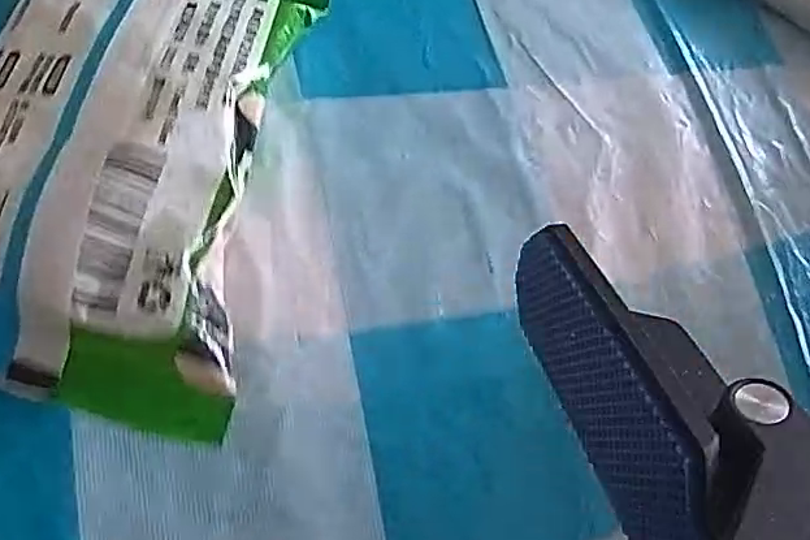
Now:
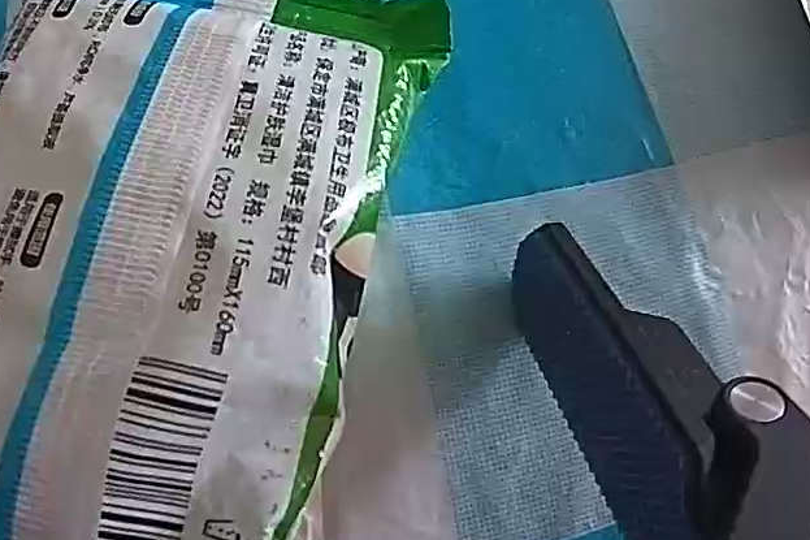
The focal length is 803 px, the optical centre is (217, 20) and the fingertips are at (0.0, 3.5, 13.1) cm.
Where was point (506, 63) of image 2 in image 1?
[385, 13]
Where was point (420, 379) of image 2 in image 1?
[318, 202]
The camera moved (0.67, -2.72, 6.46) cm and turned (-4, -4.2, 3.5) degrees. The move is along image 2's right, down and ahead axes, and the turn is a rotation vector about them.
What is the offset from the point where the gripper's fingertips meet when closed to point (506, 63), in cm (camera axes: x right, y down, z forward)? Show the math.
In image 1: (385, 13)
Lens distortion: small
Without the rotation = (385, 13) rotated by (4, 4.2, -3.5) degrees = (446, -56)
Parallax in y = -56 − 63 = -119 px
Pixels from centre = -56 − 20 = -76 px
Depth = (focal length × move down − pixels from centre × move ahead) / parallax = (803 × (-2.72) − (-76) × 6.46) / (-119) = (-2184.16 − (-490.96)) / (-119) = -1693.2 / (-119) = 14.2 cm
Right of the camera ≈ 5.4 cm
Down from the camera ≈ 0.8 cm
From the fingertips = (right, down, depth) − fingertips = (5.4, 0.8, 14.2) − (0.0, 3.5, 13.1) = (5.4, -2.7, 1.1) cm
Is that point where the fingertips would close? no
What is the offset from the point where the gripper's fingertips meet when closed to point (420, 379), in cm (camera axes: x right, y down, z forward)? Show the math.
In image 1: (318, 202)
Lens distortion: too large to triangulate
Estimated depth ≈ 10.7 cm
Right of the camera ≈ 3.0 cm
Down from the camera ≈ 5.3 cm
From the fingertips = (right, down, depth) − fingertips = (3.0, 5.3, 10.7) − (0.0, 3.5, 13.1) = (3.0, 1.8, -2.4) cm
Is that point where the fingertips would close? maybe
